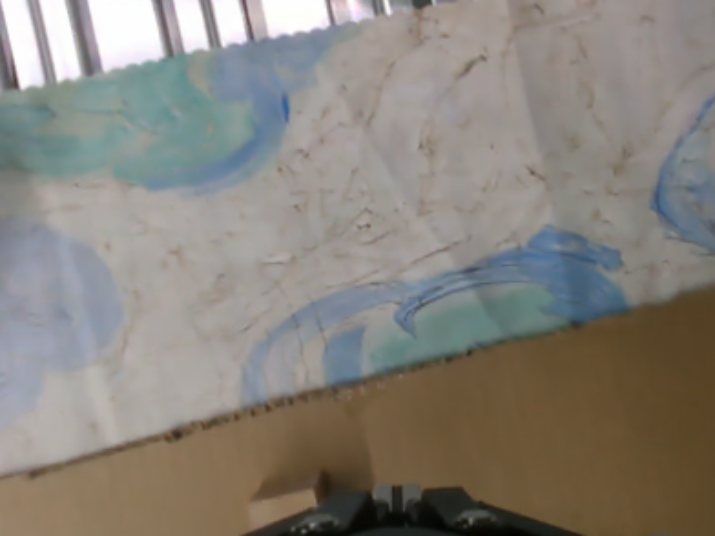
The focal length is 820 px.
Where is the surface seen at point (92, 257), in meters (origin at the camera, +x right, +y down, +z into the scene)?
(-0.131, -0.005, 0.419)

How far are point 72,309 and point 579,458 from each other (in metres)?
0.261

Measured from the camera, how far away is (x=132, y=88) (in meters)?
0.414

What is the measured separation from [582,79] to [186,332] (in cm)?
23.2

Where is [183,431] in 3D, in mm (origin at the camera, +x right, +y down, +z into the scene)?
(-86, 81, 416)

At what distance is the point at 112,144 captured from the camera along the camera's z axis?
41.5 cm

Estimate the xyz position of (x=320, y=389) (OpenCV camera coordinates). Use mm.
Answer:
(-19, 61, 413)

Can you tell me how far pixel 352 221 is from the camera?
0.409 m

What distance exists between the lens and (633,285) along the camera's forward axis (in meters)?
0.400

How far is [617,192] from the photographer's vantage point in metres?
0.399

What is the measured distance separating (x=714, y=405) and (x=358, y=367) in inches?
6.92

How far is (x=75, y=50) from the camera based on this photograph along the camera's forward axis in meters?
0.417

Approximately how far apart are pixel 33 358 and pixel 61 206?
0.077 m

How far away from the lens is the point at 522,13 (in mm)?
400

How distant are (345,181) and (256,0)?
99 mm

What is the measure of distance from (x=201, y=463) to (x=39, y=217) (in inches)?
5.71

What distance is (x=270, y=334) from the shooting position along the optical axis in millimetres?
414

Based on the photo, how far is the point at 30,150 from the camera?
41.3 cm
